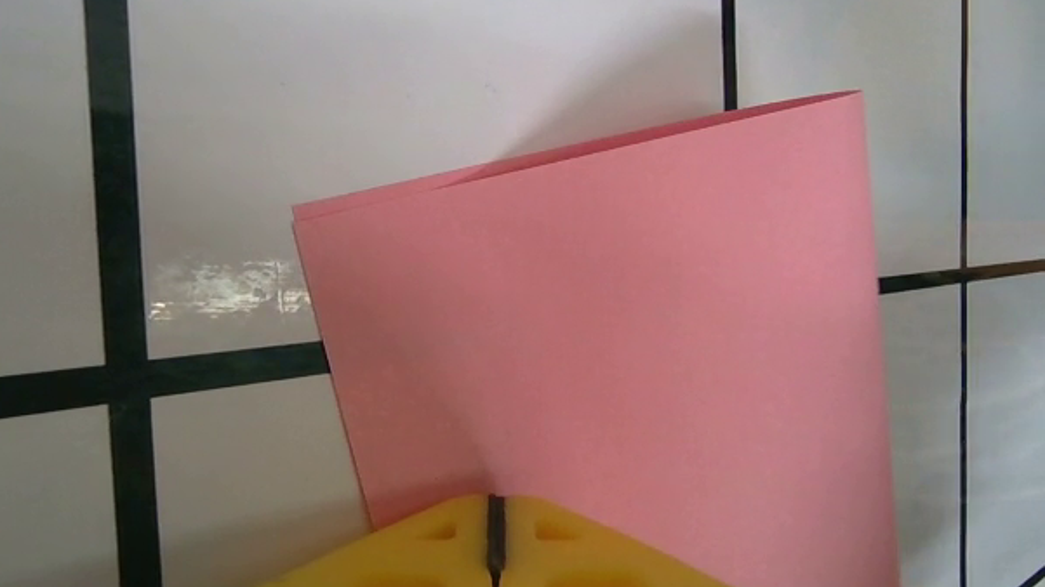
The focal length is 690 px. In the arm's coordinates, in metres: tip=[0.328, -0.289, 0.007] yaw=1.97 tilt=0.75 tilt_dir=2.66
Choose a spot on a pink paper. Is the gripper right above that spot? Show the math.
Pink paper: at (621, 329)
Going straight down, the gripper lands at: (484, 524)
Gap right in the picture ≈ 0.017 m
Gap up in the picture ≈ 0.027 m
Picture right, in the arm's axes = (cos(yaw), sin(yaw)) = (cos(1.97), sin(1.97)) = (-0.389, 0.921)
Picture up, in the arm's axes = (-sin(yaw), cos(yaw)) = (-0.921, -0.389)
Move = gap right × picture right + gap up × picture up = 0.017 × (-0.389, 0.921) + 0.027 × (-0.921, -0.389) = (-0.031, 0.005) m
Target = tip + move = (0.328, -0.289) + (-0.031, 0.005) = (0.297, -0.284) m
Distance to move = √((-0.031)² + 0.005²) = 0.031 m
Lined up (within 0.02 m)? 0.031 ≥ 0.02, so no
